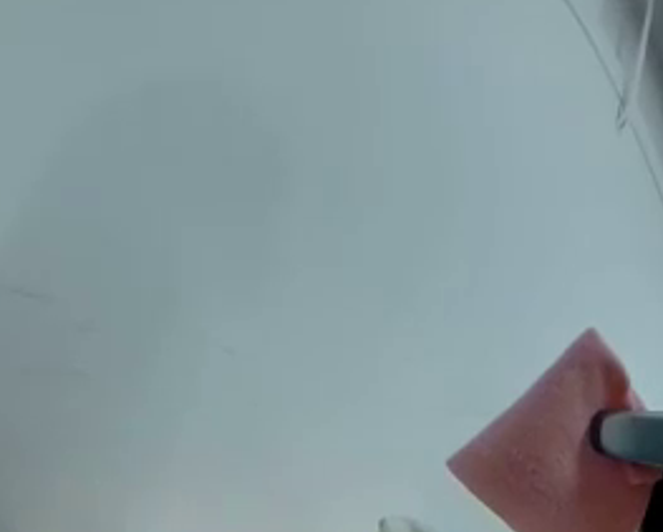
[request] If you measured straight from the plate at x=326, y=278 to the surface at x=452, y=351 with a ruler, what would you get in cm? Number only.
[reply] Not in frame.
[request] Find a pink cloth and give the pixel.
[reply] x=550, y=450
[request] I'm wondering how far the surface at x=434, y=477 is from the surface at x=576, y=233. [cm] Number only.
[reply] 72.5
